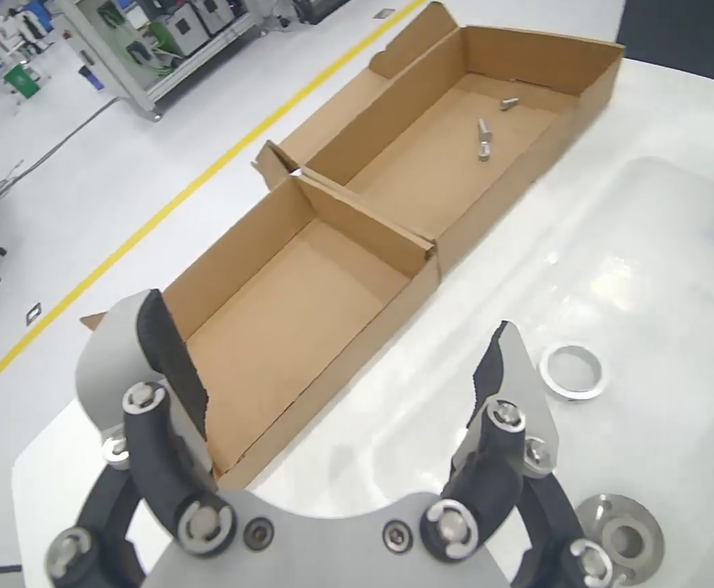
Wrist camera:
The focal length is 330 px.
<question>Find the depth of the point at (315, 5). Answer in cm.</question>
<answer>255.6</answer>
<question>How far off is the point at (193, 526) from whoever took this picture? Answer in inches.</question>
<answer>2.1</answer>
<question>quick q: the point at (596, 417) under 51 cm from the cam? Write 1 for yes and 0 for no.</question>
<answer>1</answer>
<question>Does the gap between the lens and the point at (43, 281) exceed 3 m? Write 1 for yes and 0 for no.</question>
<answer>0</answer>
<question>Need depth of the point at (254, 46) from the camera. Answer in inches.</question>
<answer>105.6</answer>
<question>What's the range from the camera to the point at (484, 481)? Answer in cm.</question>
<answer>7.0</answer>
